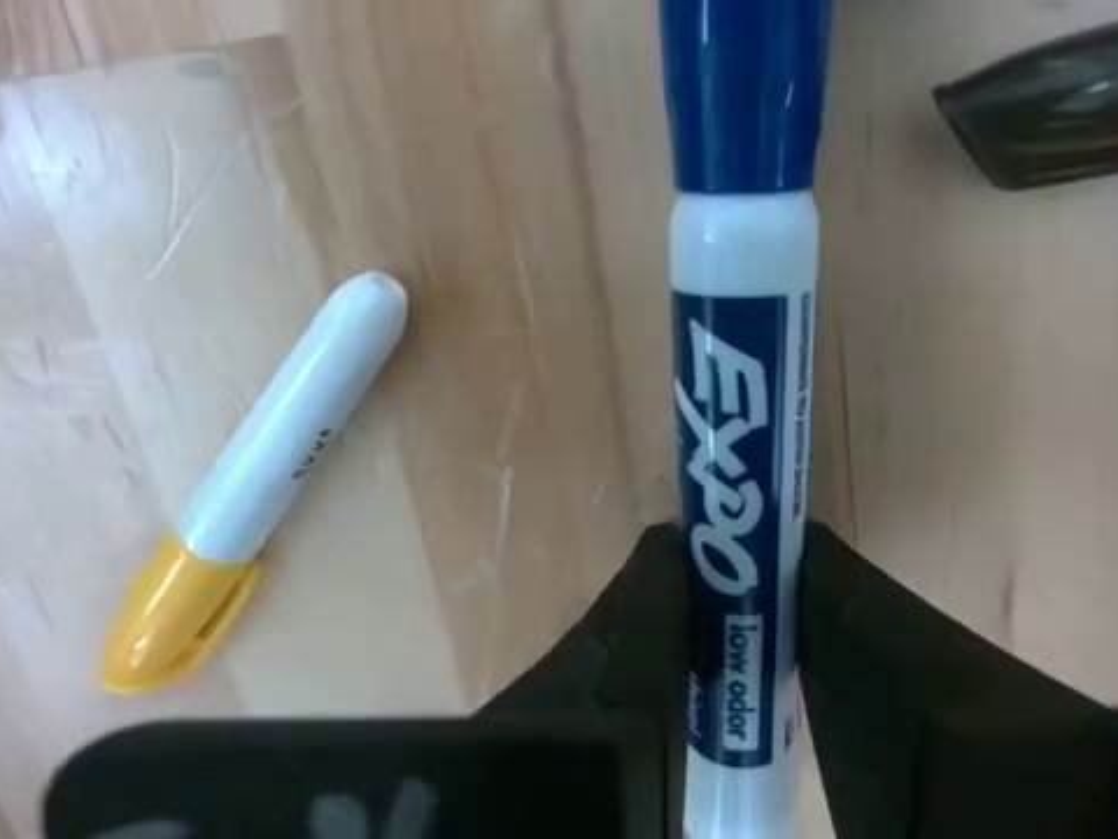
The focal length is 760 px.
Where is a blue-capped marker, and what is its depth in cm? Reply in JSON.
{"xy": [744, 45], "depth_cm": 6.7}
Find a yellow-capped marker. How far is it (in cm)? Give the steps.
Position in the image: (194, 583)
Edge pixels: (218, 462), (286, 506)
Span in pixels = sqrt((286 - 218)**2 + (506 - 462)**2) = 81 px
True span ~ 1.1 cm
Depth = focal length * true span / span in pixels = 760 * 1.1 / 81 = 10.3 cm
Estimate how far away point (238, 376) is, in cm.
10.0
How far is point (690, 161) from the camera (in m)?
0.073
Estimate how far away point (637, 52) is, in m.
0.079
